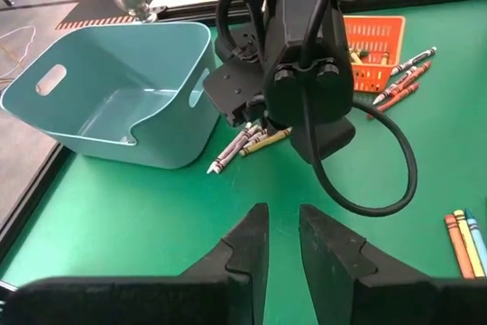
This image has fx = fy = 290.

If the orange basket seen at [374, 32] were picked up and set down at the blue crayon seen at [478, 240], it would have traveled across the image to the right.
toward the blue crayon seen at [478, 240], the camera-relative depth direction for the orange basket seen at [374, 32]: closer
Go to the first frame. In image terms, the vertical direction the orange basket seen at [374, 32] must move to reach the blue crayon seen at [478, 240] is down.
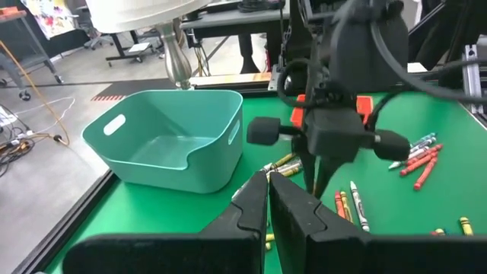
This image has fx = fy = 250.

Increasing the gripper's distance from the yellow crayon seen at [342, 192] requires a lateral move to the left.
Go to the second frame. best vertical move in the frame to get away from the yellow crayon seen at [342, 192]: up
